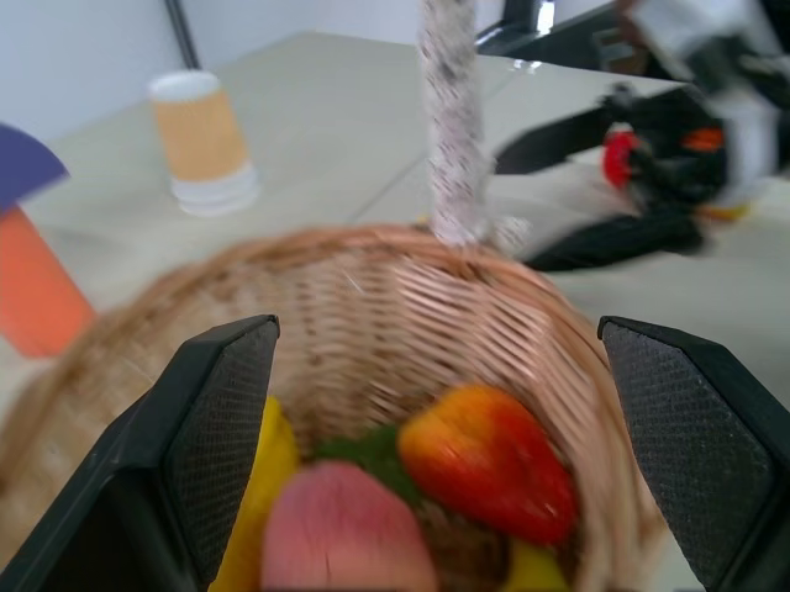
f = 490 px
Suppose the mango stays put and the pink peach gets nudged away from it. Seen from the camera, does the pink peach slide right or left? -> Left
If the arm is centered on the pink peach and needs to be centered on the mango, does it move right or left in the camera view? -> Right
